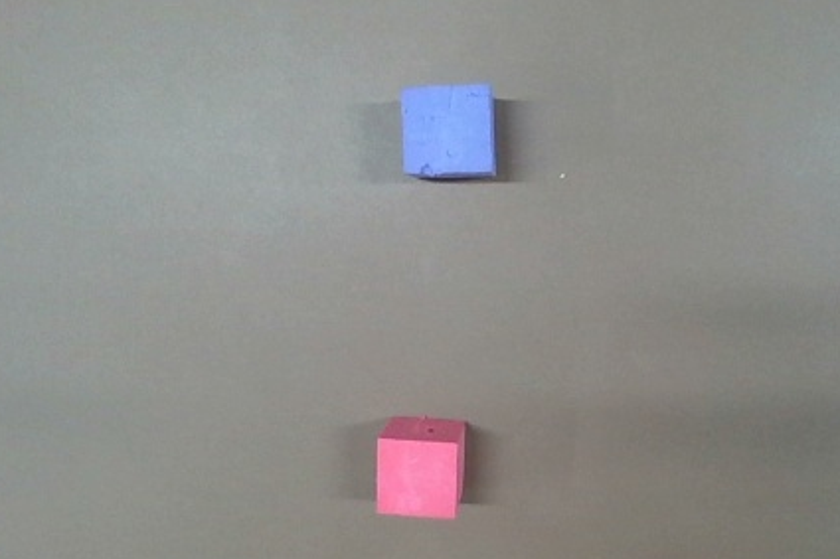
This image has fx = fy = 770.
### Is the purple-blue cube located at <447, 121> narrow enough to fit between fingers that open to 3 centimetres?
No.

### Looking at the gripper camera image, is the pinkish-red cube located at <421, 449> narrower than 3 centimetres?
No.

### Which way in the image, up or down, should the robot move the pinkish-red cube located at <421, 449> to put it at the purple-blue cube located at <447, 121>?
Up.

